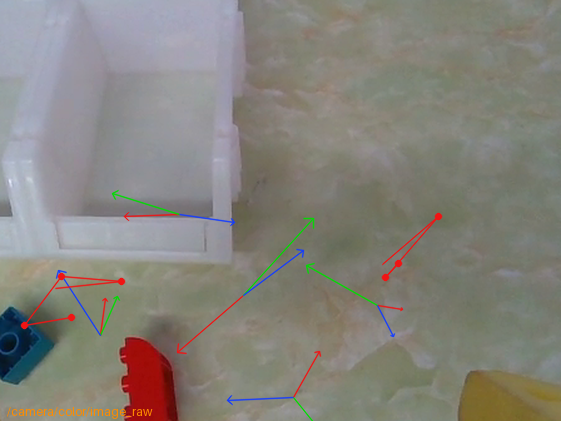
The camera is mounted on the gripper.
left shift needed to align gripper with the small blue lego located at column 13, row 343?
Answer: Yes
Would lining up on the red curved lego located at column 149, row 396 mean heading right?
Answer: No
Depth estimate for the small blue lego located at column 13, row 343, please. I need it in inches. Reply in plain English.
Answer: The photo places the small blue lego located at column 13, row 343 at a depth of 11.8 inches.
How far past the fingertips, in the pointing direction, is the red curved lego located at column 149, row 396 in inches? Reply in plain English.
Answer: The remaining forward travel before the fingers are even with the red curved lego located at column 149, row 396 is 4.8 inches.
